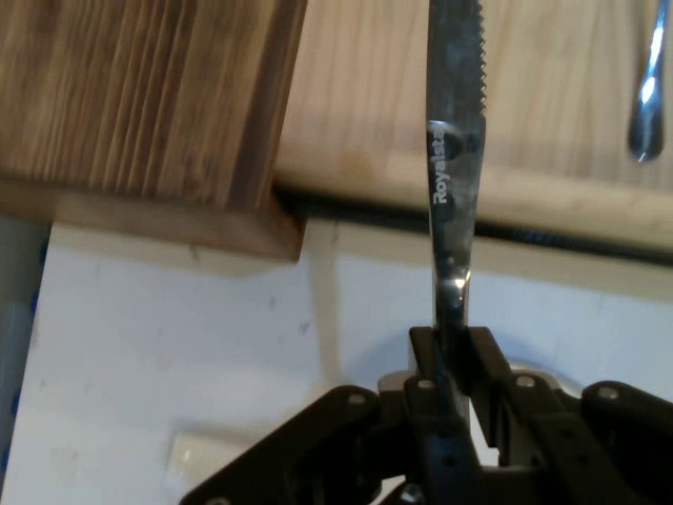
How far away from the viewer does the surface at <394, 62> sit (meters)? 0.413 m
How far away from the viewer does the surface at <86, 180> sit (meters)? 0.300 m
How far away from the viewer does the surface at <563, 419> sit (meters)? 0.114 m
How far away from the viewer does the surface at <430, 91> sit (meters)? 0.169 m
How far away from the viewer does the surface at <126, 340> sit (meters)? 0.425 m
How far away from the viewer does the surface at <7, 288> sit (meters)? 0.432 m
